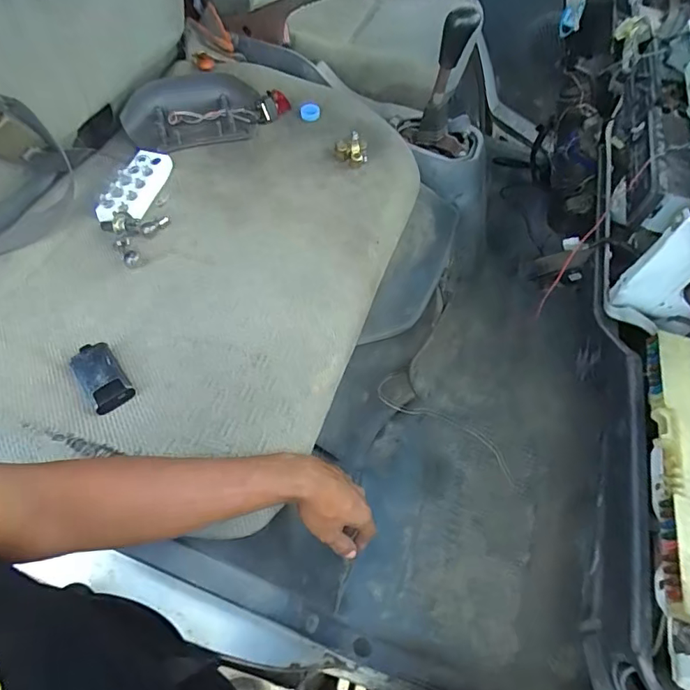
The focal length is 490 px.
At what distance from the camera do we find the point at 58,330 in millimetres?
617

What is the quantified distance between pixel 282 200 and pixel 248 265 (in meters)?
0.141

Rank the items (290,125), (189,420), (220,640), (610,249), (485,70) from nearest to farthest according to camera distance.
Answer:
(189,420)
(220,640)
(610,249)
(290,125)
(485,70)

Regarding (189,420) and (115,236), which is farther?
(115,236)

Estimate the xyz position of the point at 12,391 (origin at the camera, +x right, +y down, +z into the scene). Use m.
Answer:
(-0.384, 0.053, 0.545)

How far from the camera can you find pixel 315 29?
3.391 ft

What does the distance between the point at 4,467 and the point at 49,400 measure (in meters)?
0.166

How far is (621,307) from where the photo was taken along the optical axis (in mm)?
685

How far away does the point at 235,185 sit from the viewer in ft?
2.538

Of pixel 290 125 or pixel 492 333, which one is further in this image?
pixel 492 333

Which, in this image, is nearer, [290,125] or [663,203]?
[663,203]

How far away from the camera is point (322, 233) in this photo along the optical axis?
718 millimetres

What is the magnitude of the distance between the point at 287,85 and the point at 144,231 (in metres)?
0.507

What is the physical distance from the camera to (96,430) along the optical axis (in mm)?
530

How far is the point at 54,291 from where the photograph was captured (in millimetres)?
661

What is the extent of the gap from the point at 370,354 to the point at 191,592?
0.447 metres

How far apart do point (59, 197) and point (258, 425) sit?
0.493 metres

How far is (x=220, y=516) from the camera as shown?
477mm

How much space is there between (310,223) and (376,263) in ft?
0.373

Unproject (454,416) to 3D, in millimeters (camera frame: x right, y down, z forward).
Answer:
(219, 143, 1005)

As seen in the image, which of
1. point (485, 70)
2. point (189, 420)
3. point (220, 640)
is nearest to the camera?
point (189, 420)

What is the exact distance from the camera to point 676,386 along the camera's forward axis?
556mm

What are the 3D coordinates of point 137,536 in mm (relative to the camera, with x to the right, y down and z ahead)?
(-192, 177, 445)
